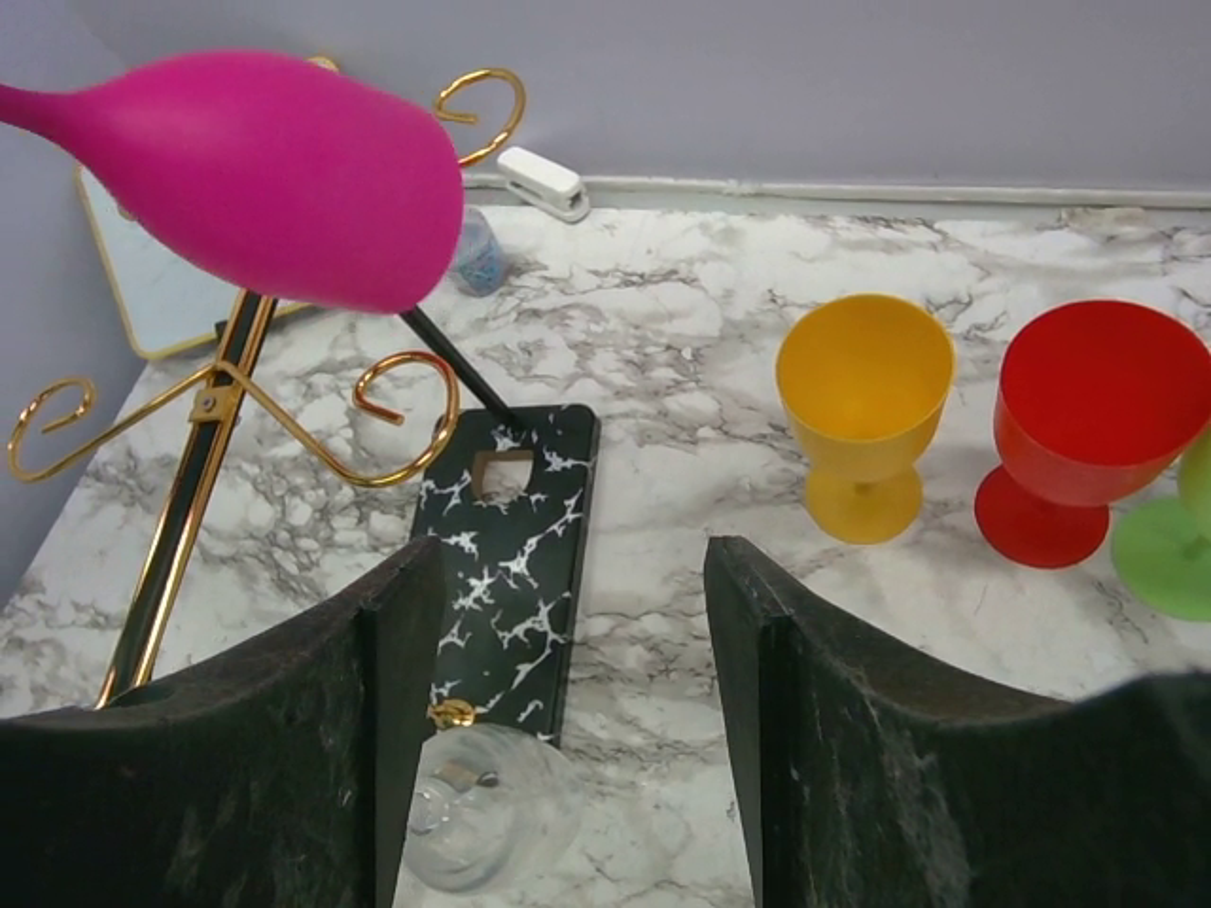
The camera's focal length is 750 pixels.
To bring the white clip horizontally closer to the gold hook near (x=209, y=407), is moving it leftward in the image the wrong way?

No.

To shift a digital zoom from framing the white clip to framing the gold hook, which horizontal direction must the view pan in the image, right or left?

Left.

If the photo is trimmed a little at a time from the top, which of the white clip or the gold hook gets cut off first?

The white clip.

Sweeping a ruler's edge bottom-to-top across the picture, which object does it meet first, the gold hook or the white clip?

The gold hook.

Subtracting the camera distance of the gold hook from that of the white clip, is the result negative or positive?

Positive.

